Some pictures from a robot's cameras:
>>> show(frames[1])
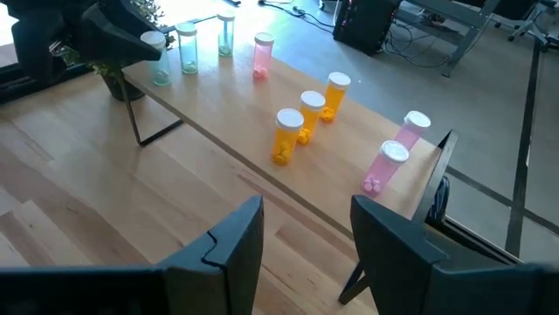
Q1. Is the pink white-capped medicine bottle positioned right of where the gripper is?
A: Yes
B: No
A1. B

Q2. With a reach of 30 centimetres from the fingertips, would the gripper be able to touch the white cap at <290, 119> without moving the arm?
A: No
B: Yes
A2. B

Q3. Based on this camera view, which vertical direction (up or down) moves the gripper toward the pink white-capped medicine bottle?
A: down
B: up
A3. B

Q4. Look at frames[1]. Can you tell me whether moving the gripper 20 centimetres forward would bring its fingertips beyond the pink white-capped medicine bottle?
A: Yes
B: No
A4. B

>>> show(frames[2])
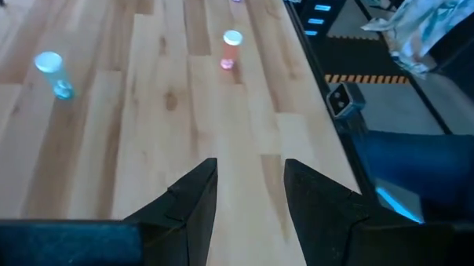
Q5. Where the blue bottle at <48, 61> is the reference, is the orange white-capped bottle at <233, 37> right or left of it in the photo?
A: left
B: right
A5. B

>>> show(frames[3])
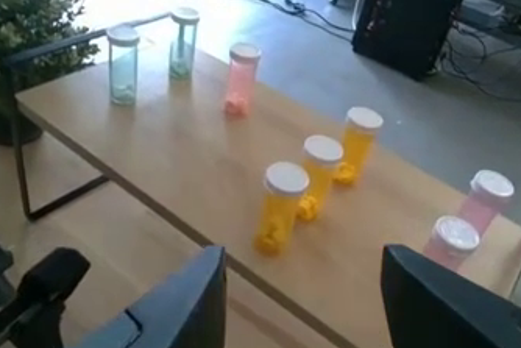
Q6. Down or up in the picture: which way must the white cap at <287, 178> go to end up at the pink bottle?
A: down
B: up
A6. A

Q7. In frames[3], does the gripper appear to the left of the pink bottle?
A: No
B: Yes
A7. B

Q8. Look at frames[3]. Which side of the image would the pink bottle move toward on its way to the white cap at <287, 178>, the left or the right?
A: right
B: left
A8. B

